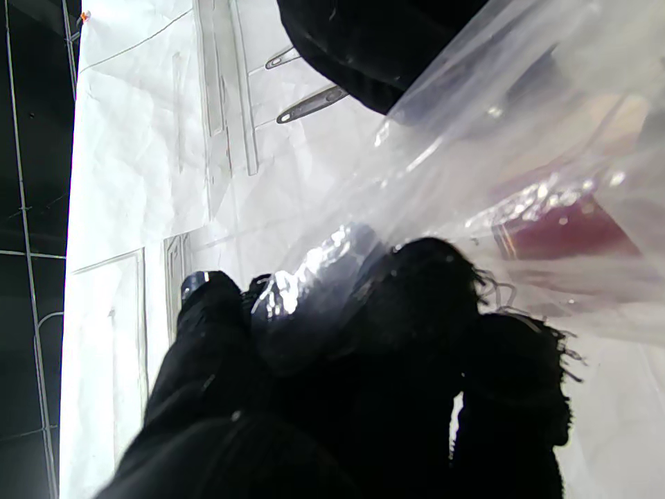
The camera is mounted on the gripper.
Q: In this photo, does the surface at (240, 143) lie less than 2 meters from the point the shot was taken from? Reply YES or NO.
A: YES
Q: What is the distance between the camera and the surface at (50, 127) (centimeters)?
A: roughly 193.6 centimeters
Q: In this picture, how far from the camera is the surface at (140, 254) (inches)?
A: roughly 25.9 inches
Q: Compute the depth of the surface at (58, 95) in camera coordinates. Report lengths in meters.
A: roughly 2.004 meters
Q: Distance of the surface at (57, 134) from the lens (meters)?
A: roughly 1.951 meters
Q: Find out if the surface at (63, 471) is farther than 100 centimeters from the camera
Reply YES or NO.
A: NO
